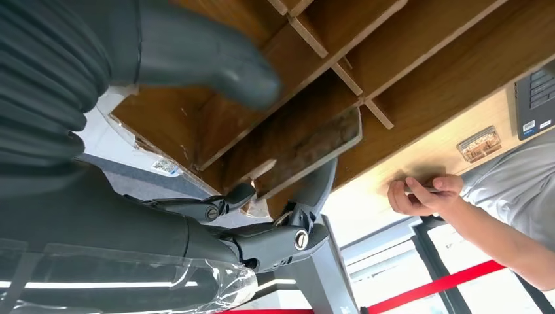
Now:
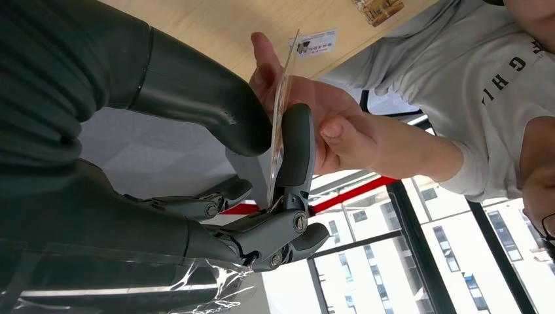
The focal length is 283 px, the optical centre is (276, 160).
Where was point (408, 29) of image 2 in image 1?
hidden
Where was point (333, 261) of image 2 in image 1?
out of view
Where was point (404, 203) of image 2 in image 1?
[456, 297]
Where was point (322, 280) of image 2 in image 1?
out of view
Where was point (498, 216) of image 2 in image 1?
out of view
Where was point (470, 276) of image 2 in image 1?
out of view
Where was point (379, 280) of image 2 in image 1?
out of view
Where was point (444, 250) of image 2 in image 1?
out of view
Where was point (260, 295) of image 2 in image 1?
out of view
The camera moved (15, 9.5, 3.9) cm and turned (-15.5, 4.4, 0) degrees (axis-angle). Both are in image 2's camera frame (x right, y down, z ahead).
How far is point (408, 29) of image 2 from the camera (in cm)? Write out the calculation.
Match in image 1: hidden, so can't triangulate
Depth by eye: about 71.9 cm
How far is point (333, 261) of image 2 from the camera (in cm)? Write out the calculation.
Match in image 1: out of view, so can't triangulate
Depth by eye: about 415.3 cm
